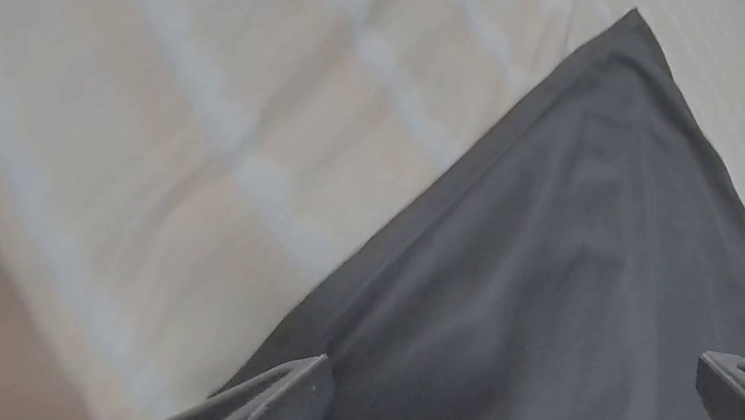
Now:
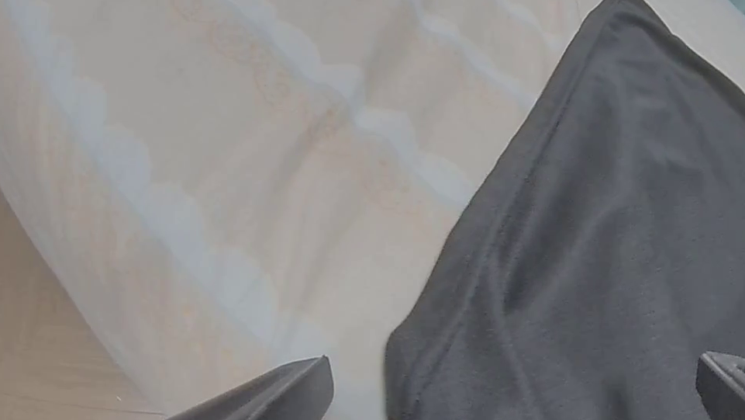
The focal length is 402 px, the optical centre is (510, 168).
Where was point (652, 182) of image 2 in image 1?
[550, 274]
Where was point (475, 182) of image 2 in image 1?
[341, 255]
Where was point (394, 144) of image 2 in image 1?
[267, 204]
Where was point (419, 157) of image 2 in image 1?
[290, 221]
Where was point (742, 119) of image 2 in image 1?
[710, 194]
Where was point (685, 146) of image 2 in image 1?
[616, 230]
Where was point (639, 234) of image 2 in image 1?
[504, 331]
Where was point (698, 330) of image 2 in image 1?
out of view
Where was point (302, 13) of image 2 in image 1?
[221, 25]
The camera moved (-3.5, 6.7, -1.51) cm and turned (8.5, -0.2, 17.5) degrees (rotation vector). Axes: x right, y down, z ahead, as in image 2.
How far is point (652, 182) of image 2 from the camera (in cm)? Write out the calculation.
In image 1: (550, 274)
Lens distortion: small
Corrected for the turn = (550, 274) rotated by (-8.5, 0.2, -17.5) degrees = (594, 322)
Parallax in y = 322 - 182 = 140 px
Pixels from centre = 322 - 168 = 154 px
Depth = (focal length · move down - pixels from centre · move ahead) / parallax = (402 · 6.7 - 154 · (-1.51)) / 140 = (2693.4 - (-232.54)) / 140 = 2925.94 / 140 = 20.9 cm
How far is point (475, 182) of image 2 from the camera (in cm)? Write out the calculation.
In image 1: (341, 255)
Lens distortion: too large to triangulate
Depth ≈ 15.4 cm
